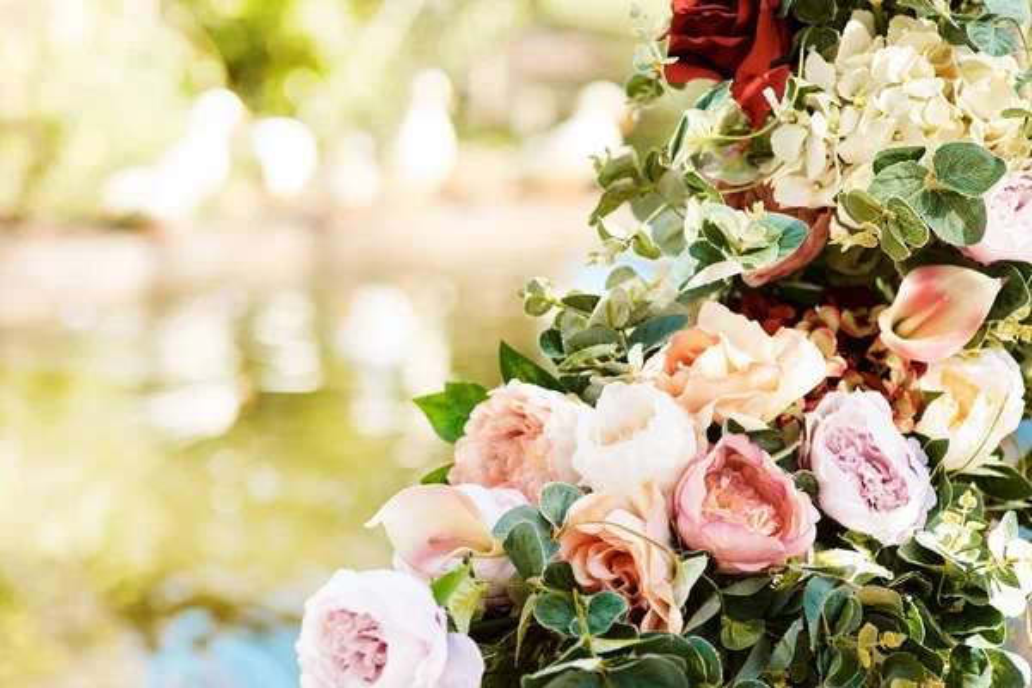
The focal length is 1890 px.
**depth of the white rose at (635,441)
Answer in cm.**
The depth is 101.7 centimeters.

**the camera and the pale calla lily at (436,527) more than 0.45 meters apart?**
yes

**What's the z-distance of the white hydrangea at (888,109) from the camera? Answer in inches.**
43.1 inches, roughly.

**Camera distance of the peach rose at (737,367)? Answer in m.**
Looks like 1.075 meters.

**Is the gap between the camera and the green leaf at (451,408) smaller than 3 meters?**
yes

